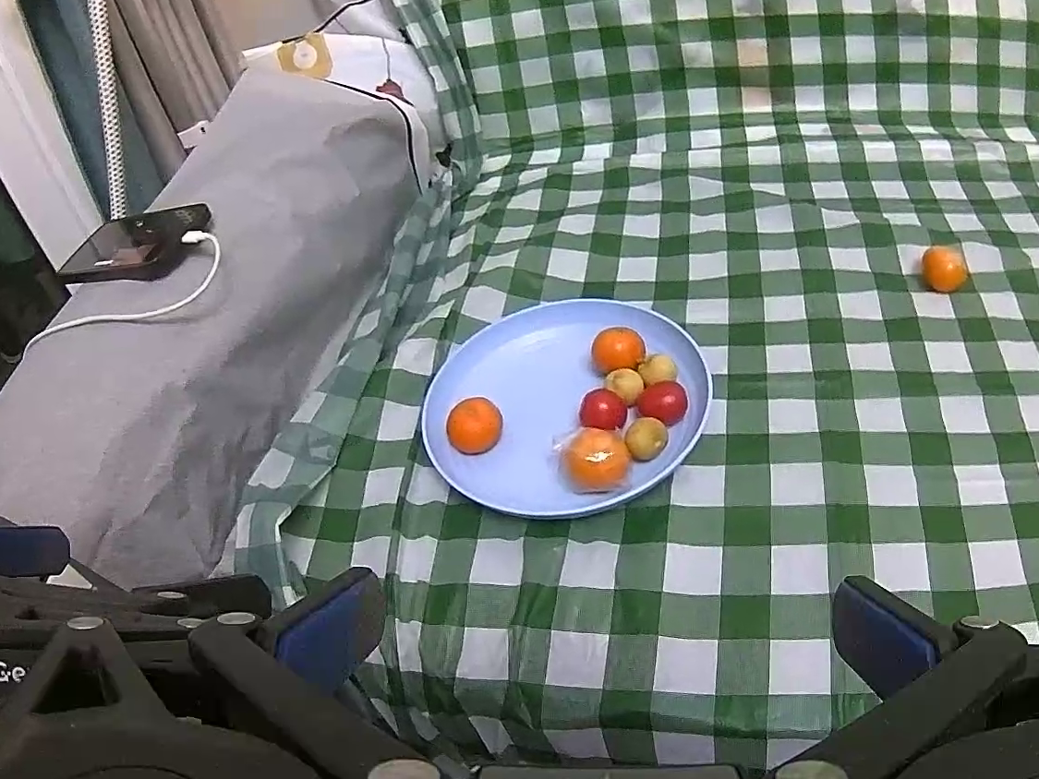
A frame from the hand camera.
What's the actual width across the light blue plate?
7.6 inches
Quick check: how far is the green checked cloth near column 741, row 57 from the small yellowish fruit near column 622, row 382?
17.5 inches
